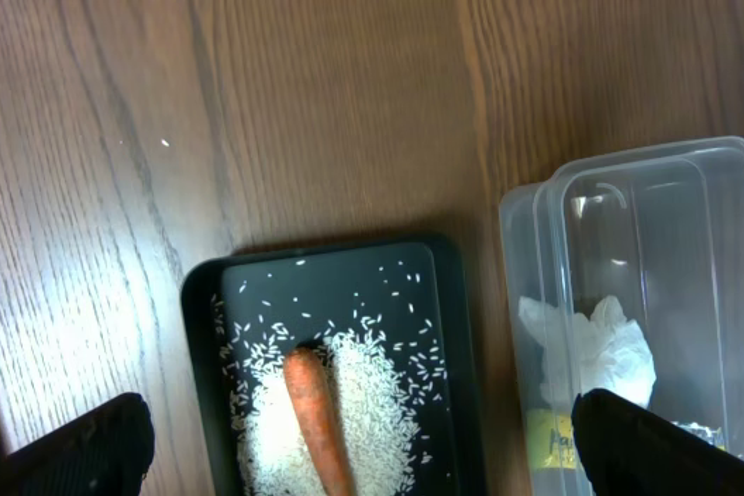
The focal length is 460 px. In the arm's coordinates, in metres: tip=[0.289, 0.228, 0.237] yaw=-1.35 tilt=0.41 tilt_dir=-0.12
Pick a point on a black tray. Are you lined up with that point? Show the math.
Black tray: pixel (338, 282)
Going straight down, the gripper lands at: (310, 275)
Error right in the picture ≈ 0.020 m
Error up in the picture ≈ -0.006 m
Picture right, in the arm's axes = (cos(yaw), sin(yaw)) = (cos(-1.35), sin(-1.35)) = (0.219, -0.976)
Picture up, in the arm's axes = (-sin(yaw), cos(yaw)) = (0.976, 0.219)
Move = error right × picture right + error up × picture up = 0.020 × (0.219, -0.976) + (-0.006) × (0.976, 0.219) = (-0.001, -0.021) m
New position = tip + move = (0.289, 0.228) + (-0.001, -0.021) = (0.288, 0.207) m
Distance to move = √((-0.001)² + (-0.021)²) = 0.021 m
Lined up (within 0.02 m)? 0.021 ≥ 0.02, so no
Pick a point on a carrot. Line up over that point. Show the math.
Carrot: pixel (305, 374)
Going straight down, the gripper lands at: (310, 275)
Error right in the picture ≈ -0.005 m
Error up in the picture ≈ -0.067 m
Picture right, in the arm's axes = (cos(yaw), sin(yaw)) = (cos(-1.35), sin(-1.35)) = (0.219, -0.976)
Picture up, in the arm's axes = (-sin(yaw), cos(yaw)) = (0.976, 0.219)
Move = error right × picture right + error up × picture up = -0.005 × (0.219, -0.976) + (-0.067) × (0.976, 0.219) = (-0.066, -0.010) m
New position = tip + move = (0.289, 0.228) + (-0.066, -0.010) = (0.223, 0.218) m
Distance to move = √((-0.066)² + (-0.010)²) = 0.067 m
Lined up before moving (within 0.02 m)? 0.067 ≥ 0.02, so no
